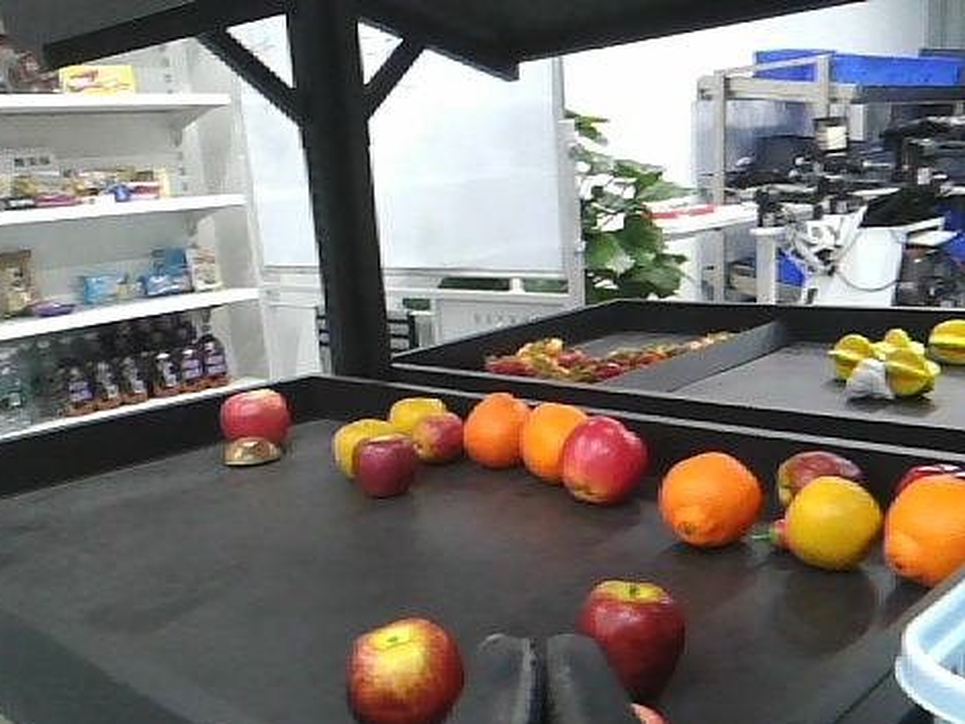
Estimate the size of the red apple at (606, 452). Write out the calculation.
True size ≈ 9.2 cm
Edge pixels: (581, 498), (622, 425)
Apparent size = √((622 − 581)² + (498 − 425)²) = 84 px
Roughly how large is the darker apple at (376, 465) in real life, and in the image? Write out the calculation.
True size ≈ 7.5 cm
Edge pixels: (354, 465), (418, 465)
Apparent size = 418 − 354 = 64 px
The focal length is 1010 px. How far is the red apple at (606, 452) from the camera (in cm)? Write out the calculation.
Depth = focal length × true size ÷ apparent size = 1010 × 9.2 ÷ 84 = 110.6 cm
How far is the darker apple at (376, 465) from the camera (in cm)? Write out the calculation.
Depth = focal length × true size ÷ apparent size = 1010 × 7.5 ÷ 64 = 118.4 cm
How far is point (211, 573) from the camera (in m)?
1.00
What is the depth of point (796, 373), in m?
1.69
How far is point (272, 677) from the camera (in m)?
0.78
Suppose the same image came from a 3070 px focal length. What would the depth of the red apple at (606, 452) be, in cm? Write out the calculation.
Depth = focal length × true size ÷ apparent size = 3070 × 9.2 ÷ 84 = 336.2 cm
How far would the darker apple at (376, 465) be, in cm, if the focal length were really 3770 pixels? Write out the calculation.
Depth = focal length × true size ÷ apparent size = 3770 × 7.5 ÷ 64 = 441.8 cm
